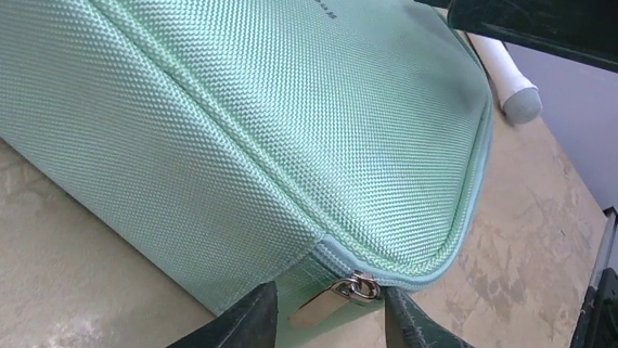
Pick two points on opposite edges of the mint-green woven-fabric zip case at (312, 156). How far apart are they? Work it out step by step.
True size ≈ 21.1 cm
Opposite edges: (24, 156), (487, 156)
Size in pixels = 487 - 24 = 463 px
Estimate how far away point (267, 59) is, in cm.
14.6
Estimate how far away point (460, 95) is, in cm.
23.4
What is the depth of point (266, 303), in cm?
13.4
